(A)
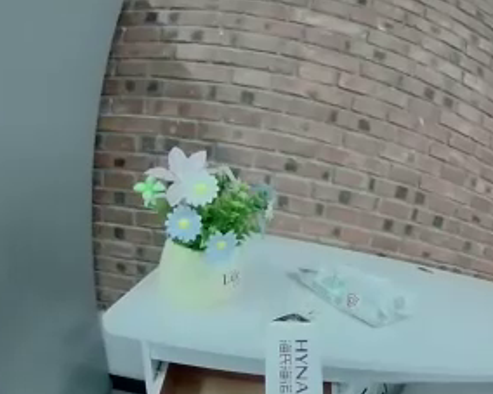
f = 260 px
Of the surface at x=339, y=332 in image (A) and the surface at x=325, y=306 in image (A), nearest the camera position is the surface at x=339, y=332 in image (A).
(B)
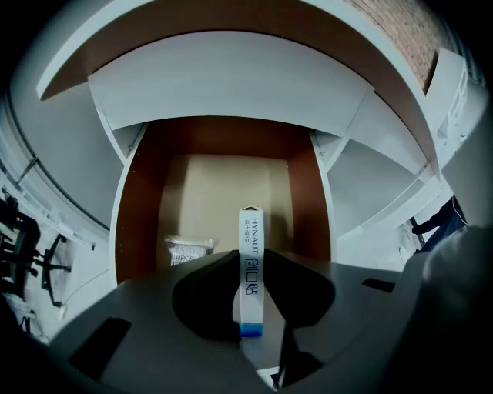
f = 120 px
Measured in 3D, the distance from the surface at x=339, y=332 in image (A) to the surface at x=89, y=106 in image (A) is 0.82 metres.
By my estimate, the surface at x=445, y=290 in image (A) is 0.55 metres from the camera.
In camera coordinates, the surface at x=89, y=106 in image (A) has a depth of 0.72 metres.
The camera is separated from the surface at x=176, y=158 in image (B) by 0.26 metres.
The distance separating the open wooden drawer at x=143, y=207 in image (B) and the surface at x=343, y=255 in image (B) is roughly 0.56 metres.
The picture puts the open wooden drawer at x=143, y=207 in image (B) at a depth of 0.17 metres.
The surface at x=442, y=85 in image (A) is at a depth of 0.76 metres.
